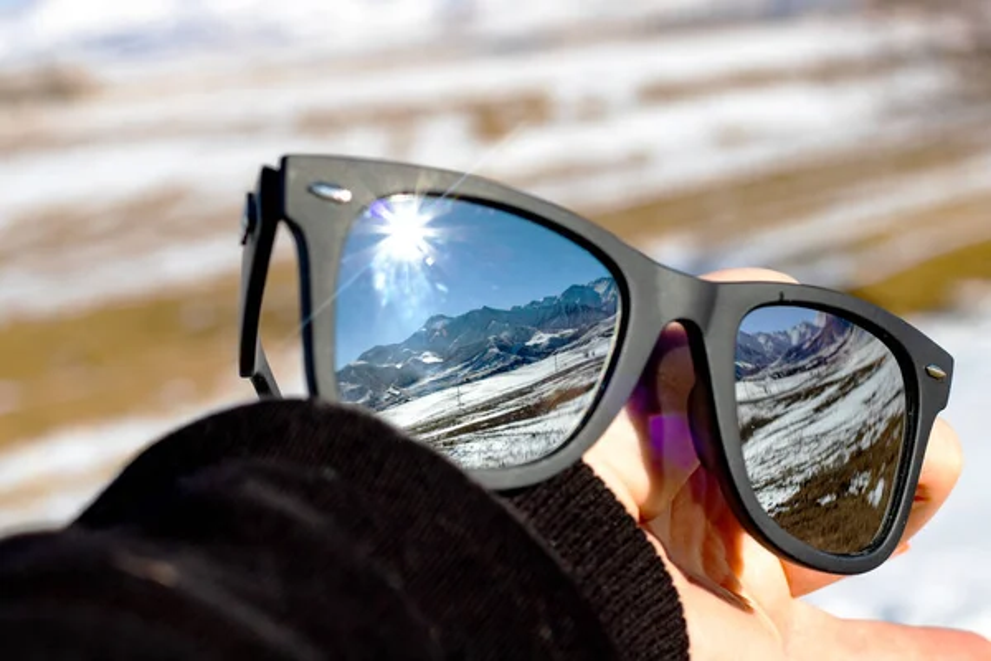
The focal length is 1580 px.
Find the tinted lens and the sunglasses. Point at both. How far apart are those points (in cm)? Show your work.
Tinted lens: at (471, 328), depth: about 30.0 cm
Sunglasses: at (582, 344), depth: about 30.4 cm
Difference across the image: about 2.1 cm
Depth difference = 30.4 - 30.0 = 0.4 cm
Distance = sqrt(difference across the image^2 + depth difference^2) = sqrt(2.1^2 + 0.4^2) = 2.1 cm
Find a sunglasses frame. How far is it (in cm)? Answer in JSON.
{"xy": [631, 334], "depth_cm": 30.2}
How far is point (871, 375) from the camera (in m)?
0.333
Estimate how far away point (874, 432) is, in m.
0.332
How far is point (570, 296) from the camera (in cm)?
30.5
